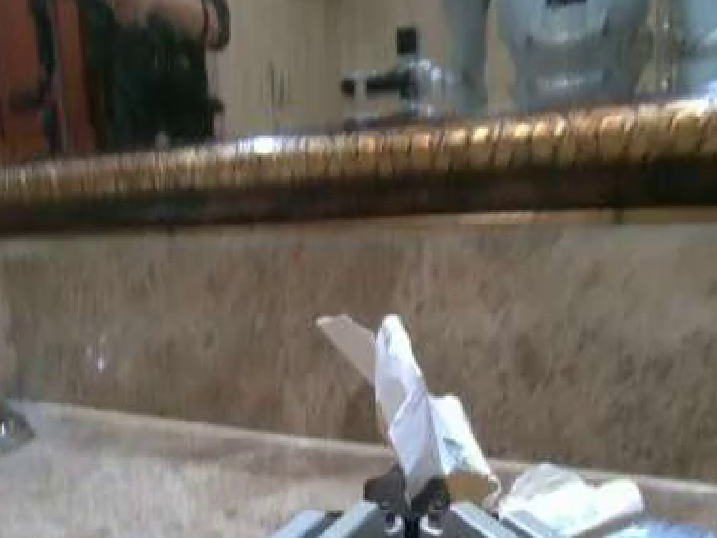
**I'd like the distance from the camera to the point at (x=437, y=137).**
Depth: 40.3 cm.

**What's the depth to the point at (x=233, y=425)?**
The camera is 51.5 cm from the point at (x=233, y=425).

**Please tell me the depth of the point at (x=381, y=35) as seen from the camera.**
I'd say 284.7 cm.

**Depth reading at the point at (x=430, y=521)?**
The depth is 18.9 cm.

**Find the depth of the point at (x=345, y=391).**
It's roughly 46.9 cm from the lens.

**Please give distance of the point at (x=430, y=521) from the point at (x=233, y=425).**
Close to 35.2 cm.

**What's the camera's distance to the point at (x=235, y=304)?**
It's roughly 50.0 cm from the lens.

